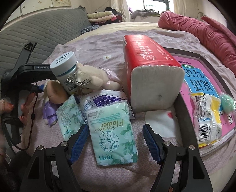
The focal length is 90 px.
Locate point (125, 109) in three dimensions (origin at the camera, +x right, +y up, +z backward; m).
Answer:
(0.010, -0.009, -0.102)

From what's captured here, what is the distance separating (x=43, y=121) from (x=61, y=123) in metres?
0.09

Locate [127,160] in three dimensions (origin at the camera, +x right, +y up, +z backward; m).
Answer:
(0.013, -0.069, -0.088)

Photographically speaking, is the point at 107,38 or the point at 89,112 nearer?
the point at 89,112

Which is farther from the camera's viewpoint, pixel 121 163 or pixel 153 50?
pixel 153 50

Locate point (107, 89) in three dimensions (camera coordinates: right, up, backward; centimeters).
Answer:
(-1.4, 1.8, -14.5)

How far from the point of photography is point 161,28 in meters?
0.66

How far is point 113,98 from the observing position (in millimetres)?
132

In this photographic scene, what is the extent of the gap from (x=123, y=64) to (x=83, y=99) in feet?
0.57

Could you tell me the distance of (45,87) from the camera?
17.3 cm

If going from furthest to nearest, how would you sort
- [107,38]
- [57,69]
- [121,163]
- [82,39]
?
[82,39], [107,38], [57,69], [121,163]

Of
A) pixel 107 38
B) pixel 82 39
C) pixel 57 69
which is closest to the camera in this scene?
pixel 57 69

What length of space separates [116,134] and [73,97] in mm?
100

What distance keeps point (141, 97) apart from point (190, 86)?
14.9 centimetres

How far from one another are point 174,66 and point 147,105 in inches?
2.89

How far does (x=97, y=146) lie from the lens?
98mm

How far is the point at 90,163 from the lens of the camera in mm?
111

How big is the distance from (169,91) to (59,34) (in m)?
1.10

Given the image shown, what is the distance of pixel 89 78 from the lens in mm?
113

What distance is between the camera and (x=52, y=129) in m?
0.15

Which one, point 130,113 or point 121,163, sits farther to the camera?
point 130,113

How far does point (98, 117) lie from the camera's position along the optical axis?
0.10 metres

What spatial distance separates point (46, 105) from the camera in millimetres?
156
